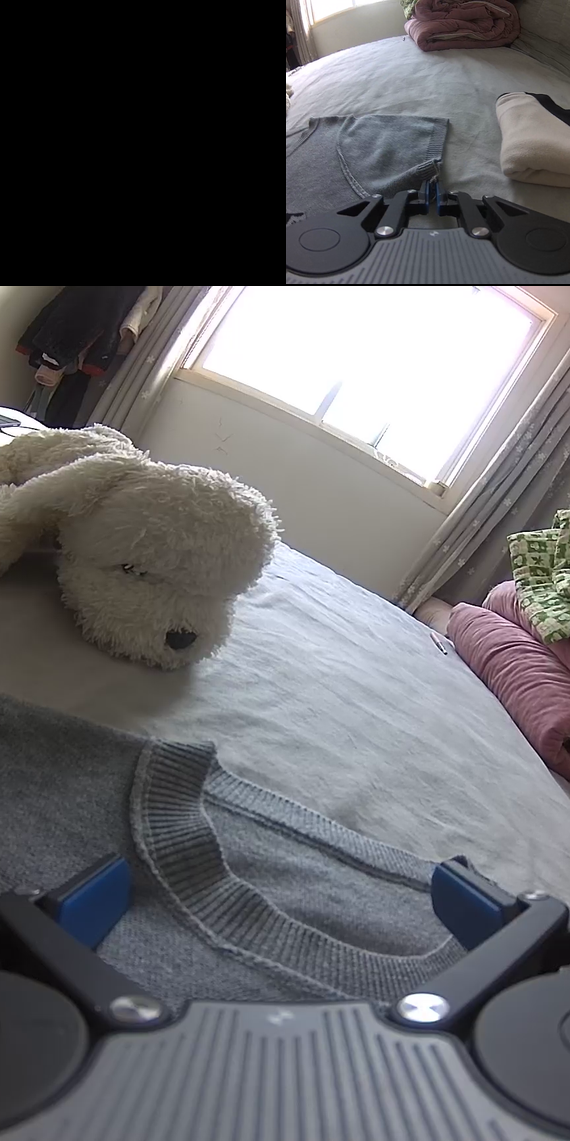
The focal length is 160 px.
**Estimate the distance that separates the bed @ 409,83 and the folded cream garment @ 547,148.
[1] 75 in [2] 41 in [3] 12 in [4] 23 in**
3

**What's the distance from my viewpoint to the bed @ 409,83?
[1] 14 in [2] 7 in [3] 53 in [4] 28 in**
1

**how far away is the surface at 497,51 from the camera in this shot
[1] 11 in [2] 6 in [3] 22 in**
3

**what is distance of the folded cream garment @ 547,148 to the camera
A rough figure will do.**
5 in

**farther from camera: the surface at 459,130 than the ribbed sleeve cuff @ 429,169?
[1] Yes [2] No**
1

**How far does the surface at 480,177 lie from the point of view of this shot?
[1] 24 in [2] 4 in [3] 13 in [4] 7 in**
4

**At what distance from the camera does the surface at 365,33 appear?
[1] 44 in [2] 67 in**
2

